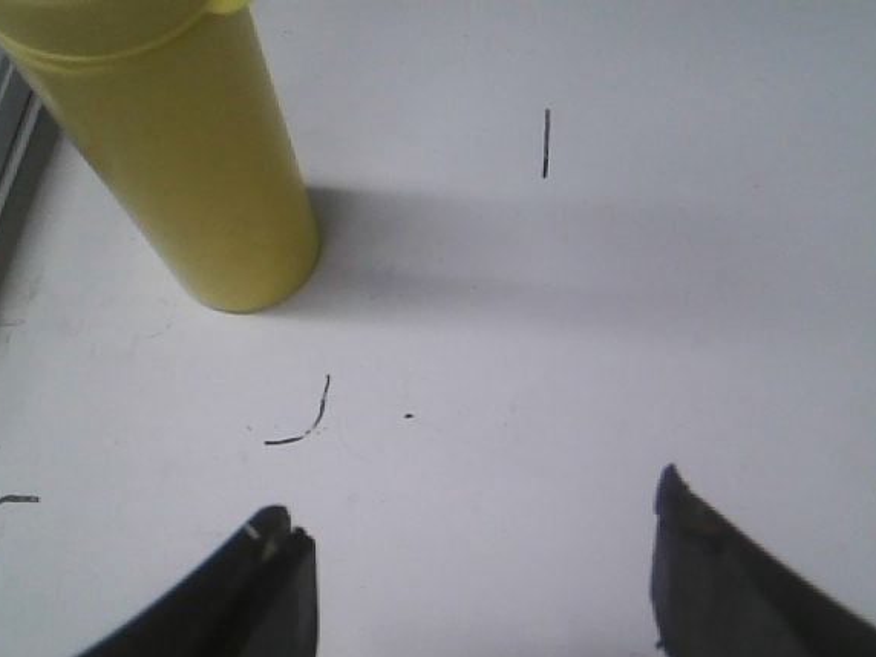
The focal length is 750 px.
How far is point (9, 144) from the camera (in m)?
0.31
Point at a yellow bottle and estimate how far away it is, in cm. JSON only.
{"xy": [181, 155], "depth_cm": 22.0}
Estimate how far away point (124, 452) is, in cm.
29.2
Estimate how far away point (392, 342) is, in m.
0.31
